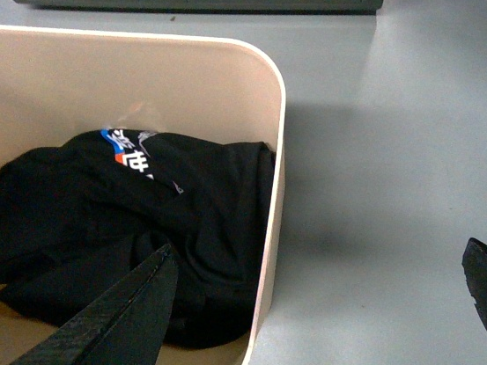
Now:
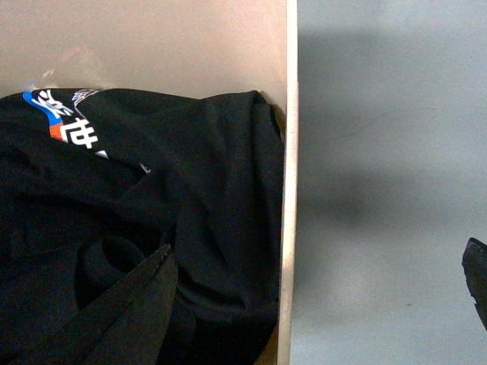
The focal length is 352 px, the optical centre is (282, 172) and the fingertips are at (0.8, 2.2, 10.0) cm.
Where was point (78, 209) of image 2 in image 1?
[131, 212]
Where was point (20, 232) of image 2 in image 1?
[94, 223]
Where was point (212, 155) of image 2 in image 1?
[229, 181]
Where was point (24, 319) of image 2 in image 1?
[93, 281]
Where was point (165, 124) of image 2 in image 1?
[198, 159]
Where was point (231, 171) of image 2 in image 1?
[241, 192]
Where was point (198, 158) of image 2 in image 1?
[219, 183]
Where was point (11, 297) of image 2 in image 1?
[85, 266]
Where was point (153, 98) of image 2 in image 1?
[193, 141]
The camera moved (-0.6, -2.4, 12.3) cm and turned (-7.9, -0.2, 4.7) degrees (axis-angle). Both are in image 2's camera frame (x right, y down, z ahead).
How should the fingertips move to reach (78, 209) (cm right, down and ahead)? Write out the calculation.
Same point in image 1: (131, 212)
Lens distortion: small
Corrected for the turn = (131, 212) rotated by (7.9, 0.2, -4.7) degrees = (135, 175)
Shift in x = 135 - 78 = 57 px
Pixels from centre = 135 - 282 = -147 px
Depth = (focal length × move right - pixels from centre × move ahead) / shift = (352 × (-0.6) - (-147) × 12.3) / 57 = (-211.2 - (-1808.1)) / 57 = 1596.9 / 57 = 28.0 cm
Right of the camera = (x - centre x) × depth / focal length = (78 - 282) × 28.0 / 352 = -16.2 cm
Down from the camera = (y - centre y) × depth / focal length = (209 - 172) × 28.0 / 352 = 2.9 cm
Offset = (right, down, depth) - fingertips = (-16.2, 2.9, 28.0) - (0.8, 2.2, 10.0) = (-17.0, 0.7, 18.0) cm
Between the fingers? no
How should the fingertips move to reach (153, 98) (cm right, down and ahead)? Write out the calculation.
Same point in image 1: (193, 141)
Lens distortion: small
Corrected for the turn = (193, 141) rotated by (7.9, 0.2, -4.7) degrees = (188, 99)
Shift in x = 188 - 153 = 35 px
Pixels from centre = 188 - 282 = -94 px
Depth = (focal length × move right - pixels from centre × move ahead) / shift = (352 × (-0.6) - (-94) × 12.3) / 35 = (-211.2 - (-1156.2)) / 35 = 945 / 35 = 27.0 cm
Right of the camera = (x - centre x) × depth / focal length = (153 - 282) × 27.0 / 352 = -9.9 cm
Down from the camera = (y - centre y) × depth / focal length = (98 - 172) × 27.0 / 352 = -5.7 cm
Offset = (right, down, depth) - fingertips = (-9.9, -5.7, 27.0) - (0.8, 2.2, 10.0) = (-10.7, -7.9, 17.0) cm
Between the fingers? no
